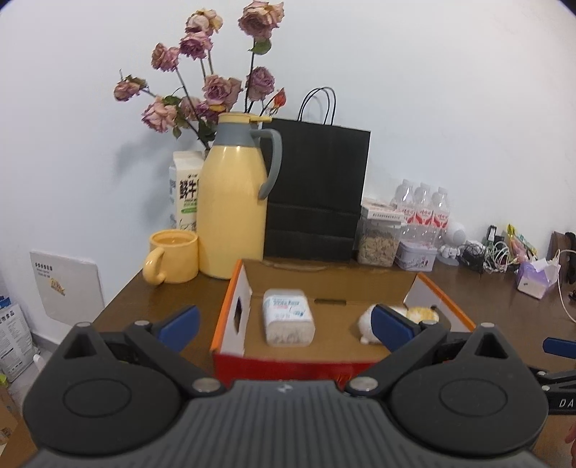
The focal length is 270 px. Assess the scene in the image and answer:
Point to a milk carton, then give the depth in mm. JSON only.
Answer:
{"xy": [183, 194], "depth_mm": 542}

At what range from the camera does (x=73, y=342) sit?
0.07m

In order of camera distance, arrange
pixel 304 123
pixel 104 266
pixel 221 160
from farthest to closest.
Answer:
pixel 104 266, pixel 304 123, pixel 221 160

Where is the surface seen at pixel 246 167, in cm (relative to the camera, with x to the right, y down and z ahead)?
(-7.2, -12.9, 46.6)

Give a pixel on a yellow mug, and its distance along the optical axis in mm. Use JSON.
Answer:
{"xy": [172, 255], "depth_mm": 452}

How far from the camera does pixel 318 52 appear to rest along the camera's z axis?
1.971 ft

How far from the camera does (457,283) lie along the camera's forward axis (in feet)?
1.97

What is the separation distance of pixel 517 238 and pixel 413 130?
1.952 ft

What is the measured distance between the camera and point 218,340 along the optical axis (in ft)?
0.79

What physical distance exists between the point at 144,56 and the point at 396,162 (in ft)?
2.69

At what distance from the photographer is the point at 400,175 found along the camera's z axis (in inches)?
28.21

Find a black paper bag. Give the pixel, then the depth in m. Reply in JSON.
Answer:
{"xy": [317, 190], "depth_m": 0.619}

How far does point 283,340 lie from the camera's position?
1.126ft

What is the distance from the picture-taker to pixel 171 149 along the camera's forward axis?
2.231ft

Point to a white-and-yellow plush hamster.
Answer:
[421,314]

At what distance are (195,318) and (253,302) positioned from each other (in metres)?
0.32

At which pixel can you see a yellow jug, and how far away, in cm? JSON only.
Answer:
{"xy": [234, 208], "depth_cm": 47.6}

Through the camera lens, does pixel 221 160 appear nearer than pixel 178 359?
No

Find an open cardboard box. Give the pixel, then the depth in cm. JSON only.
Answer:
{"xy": [230, 309], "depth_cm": 31.1}

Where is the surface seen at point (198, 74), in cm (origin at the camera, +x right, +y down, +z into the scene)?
(-24.1, -45.8, 61.3)

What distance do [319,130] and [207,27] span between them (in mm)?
346

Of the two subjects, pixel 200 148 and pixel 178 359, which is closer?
pixel 178 359

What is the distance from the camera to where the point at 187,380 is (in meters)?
0.06
